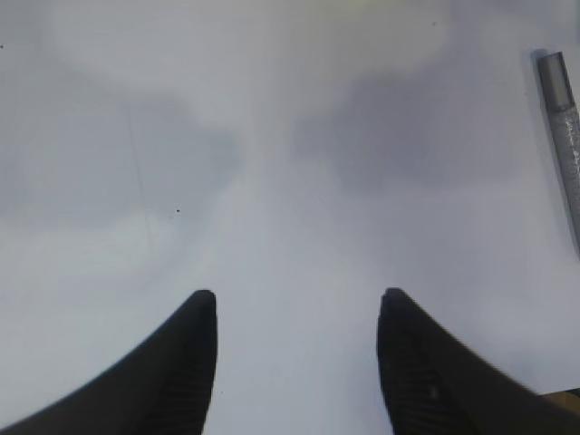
Now find how far the point at 354,110 is from the point at 5,313. In mm, please. No need to be exact. around 205mm
What's the as-the-crow-flies distance from the point at 285,368 to the point at 308,326? In mm, please. No need to be exact. around 26mm
Camera distance of the point at 545,244? In mm, please. No need to be exact. around 266mm
How much distance separates the camera from the point at 308,326? In mm, please. No need to be exact. around 247mm
Could you estimate how far the point at 5,313 is from the camera? In mm, please. No need to be exact. around 221mm
What depth would a depth sensor at the camera report for the point at 28,361? In mm, please. No need to be exact. around 224mm
